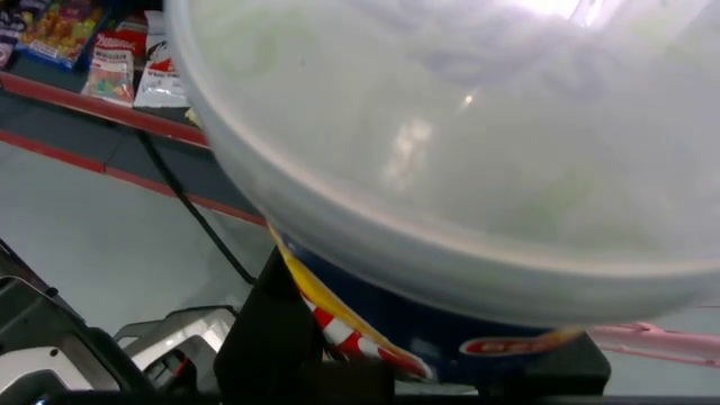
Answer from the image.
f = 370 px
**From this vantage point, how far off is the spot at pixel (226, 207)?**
1.15m

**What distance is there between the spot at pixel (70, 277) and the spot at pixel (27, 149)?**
0.49m

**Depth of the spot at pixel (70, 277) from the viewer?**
1.20m

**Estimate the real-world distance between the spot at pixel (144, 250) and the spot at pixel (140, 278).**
0.09m

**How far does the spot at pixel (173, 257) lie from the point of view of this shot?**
1.20m

